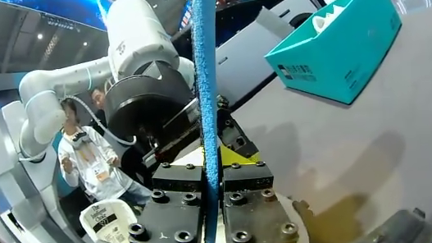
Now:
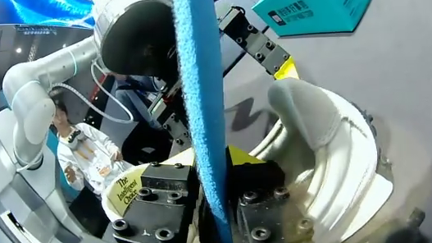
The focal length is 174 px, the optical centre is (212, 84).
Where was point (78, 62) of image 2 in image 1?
[93, 79]
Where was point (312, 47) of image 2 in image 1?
[310, 110]
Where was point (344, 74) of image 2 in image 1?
[326, 151]
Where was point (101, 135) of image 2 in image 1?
[104, 143]
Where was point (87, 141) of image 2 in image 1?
[90, 144]
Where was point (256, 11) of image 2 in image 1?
[267, 59]
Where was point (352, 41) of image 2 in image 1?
[346, 114]
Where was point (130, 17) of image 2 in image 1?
[130, 107]
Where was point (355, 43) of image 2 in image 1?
[349, 117]
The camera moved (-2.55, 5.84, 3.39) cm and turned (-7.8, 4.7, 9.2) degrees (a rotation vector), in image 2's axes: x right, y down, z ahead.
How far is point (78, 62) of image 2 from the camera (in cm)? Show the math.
Match in image 1: (93, 79)
Lens distortion: too large to triangulate
Estimated depth ≈ 44.8 cm
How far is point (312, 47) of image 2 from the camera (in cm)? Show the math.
Match in image 1: (310, 110)
Lens distortion: too large to triangulate
Estimated depth ≈ 33.2 cm
